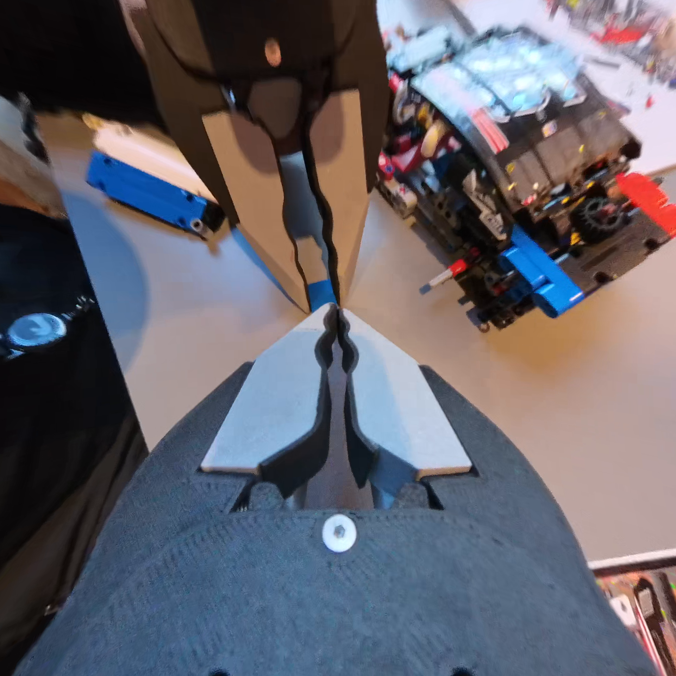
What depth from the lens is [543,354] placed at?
17.0cm

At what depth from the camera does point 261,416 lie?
7.7cm

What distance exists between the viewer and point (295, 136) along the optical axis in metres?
0.157

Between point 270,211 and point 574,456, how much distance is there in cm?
20.5

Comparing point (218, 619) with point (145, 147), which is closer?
point (218, 619)

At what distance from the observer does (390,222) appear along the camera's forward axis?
0.199 m

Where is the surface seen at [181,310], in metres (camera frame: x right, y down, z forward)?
(-0.103, -0.018, 0.186)

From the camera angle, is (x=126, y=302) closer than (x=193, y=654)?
No

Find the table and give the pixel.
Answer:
(478, 400)

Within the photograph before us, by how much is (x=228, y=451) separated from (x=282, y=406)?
1.8 centimetres

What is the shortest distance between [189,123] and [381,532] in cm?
15.1

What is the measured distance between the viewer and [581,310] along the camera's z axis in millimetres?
177

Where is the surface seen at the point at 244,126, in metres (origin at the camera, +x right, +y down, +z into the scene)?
(-0.039, -0.088, 0.118)

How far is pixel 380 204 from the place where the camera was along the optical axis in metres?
0.203

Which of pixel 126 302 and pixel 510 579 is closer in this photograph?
pixel 510 579

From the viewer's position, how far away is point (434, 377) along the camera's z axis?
0.091 metres

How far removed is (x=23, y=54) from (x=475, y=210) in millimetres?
312

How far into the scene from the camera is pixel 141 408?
0.557ft
